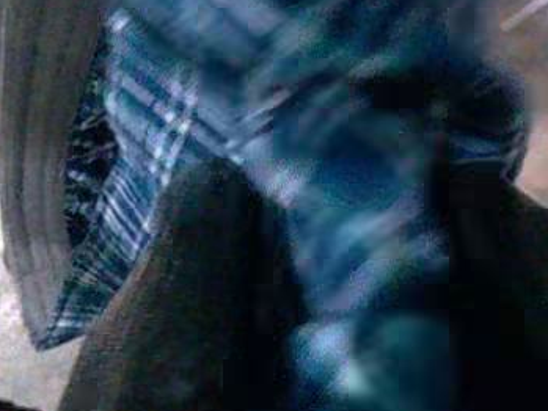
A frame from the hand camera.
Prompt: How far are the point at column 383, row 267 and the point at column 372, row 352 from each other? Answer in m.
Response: 0.009 meters.

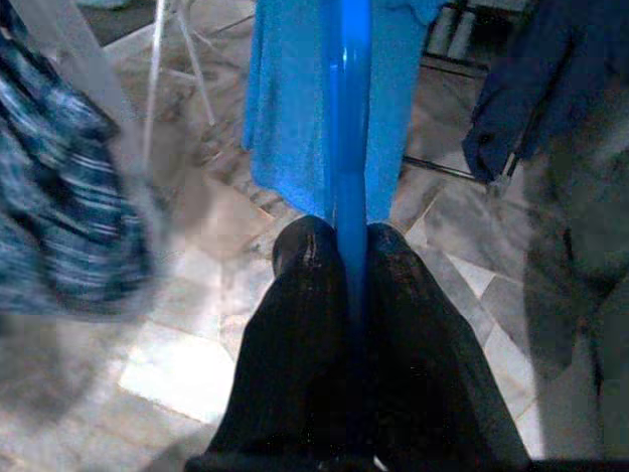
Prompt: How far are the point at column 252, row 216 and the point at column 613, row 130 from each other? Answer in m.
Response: 0.861 meters.

